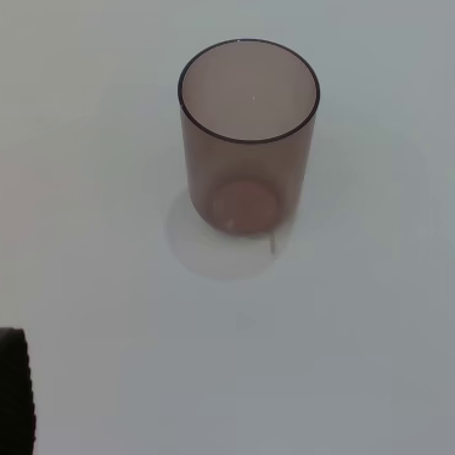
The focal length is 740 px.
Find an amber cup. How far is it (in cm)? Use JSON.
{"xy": [248, 90], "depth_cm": 37.1}
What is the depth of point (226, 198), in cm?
36.9
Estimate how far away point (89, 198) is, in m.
0.41
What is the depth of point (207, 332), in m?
0.36
